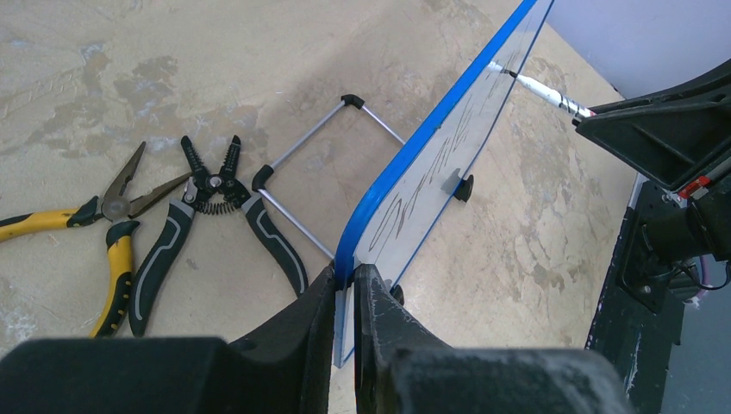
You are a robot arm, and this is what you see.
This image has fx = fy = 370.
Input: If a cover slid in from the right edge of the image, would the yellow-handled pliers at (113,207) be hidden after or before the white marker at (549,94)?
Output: after
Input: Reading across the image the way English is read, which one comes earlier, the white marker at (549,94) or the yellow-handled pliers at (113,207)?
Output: the yellow-handled pliers
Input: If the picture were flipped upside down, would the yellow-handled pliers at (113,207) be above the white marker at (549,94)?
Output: yes
